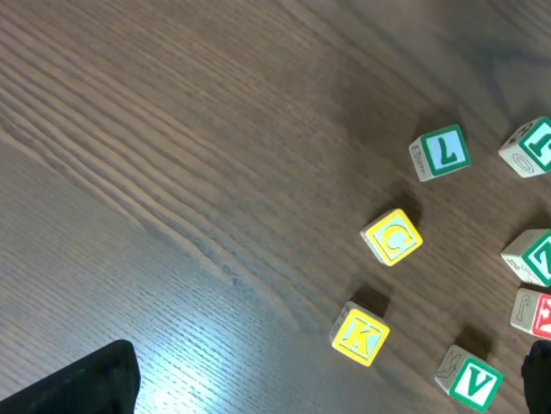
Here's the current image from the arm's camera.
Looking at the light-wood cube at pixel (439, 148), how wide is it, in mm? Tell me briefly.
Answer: Around 38 mm across.
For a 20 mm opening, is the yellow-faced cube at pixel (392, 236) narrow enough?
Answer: no
